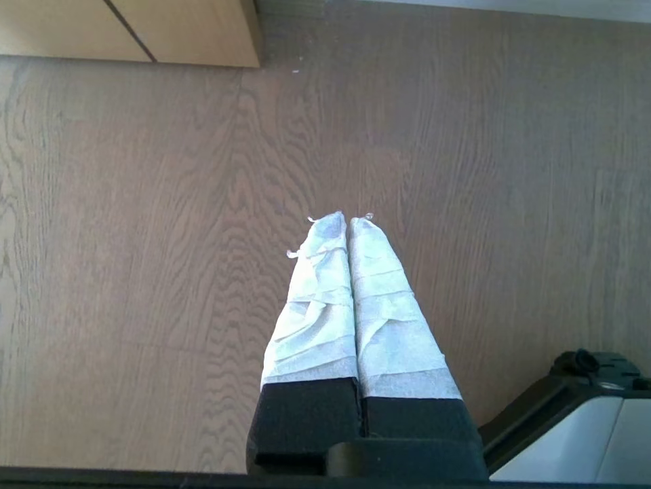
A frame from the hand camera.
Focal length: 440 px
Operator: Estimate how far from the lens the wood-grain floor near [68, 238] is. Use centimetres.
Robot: about 67 centimetres
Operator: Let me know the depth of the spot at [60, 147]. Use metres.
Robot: about 0.68 metres
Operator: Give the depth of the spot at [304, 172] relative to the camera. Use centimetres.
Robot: about 68 centimetres
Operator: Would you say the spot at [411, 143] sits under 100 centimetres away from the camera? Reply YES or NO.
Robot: YES
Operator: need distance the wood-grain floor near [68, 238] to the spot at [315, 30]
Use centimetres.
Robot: about 51 centimetres
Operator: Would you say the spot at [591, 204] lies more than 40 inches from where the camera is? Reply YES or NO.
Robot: NO
